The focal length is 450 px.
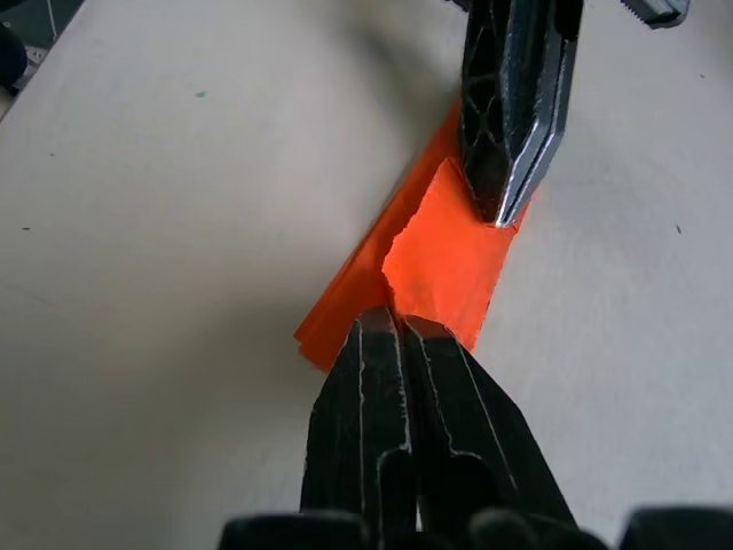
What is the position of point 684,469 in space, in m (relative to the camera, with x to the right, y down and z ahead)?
(0.100, 0.062, 0.138)

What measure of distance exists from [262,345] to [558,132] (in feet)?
0.33

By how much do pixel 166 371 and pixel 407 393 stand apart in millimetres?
60

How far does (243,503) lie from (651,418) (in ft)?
0.41

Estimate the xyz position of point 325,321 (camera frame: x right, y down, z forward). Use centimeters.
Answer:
(-1.0, 1.2, 11.3)

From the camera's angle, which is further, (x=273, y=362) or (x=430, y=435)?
(x=273, y=362)

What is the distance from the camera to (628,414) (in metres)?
0.14

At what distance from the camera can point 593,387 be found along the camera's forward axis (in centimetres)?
13.7

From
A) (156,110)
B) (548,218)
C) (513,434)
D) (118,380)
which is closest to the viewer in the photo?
(513,434)

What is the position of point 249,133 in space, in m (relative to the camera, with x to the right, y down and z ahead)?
(-0.034, -0.041, 0.130)

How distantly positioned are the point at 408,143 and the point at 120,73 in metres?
0.09

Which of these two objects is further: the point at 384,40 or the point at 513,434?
the point at 384,40

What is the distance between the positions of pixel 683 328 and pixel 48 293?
0.661 ft

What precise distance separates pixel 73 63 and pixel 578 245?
0.17 m

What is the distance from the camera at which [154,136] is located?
12.0 cm

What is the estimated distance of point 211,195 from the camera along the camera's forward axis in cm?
11.9

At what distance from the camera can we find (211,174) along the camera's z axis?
0.12 m

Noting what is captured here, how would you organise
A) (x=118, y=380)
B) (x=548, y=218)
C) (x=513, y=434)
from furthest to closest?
1. (x=548, y=218)
2. (x=118, y=380)
3. (x=513, y=434)

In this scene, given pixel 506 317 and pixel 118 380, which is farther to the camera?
pixel 506 317

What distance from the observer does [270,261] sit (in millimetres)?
118

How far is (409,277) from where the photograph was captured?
0.381 ft

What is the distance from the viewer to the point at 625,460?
0.13 meters

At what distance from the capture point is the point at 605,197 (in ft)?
0.58
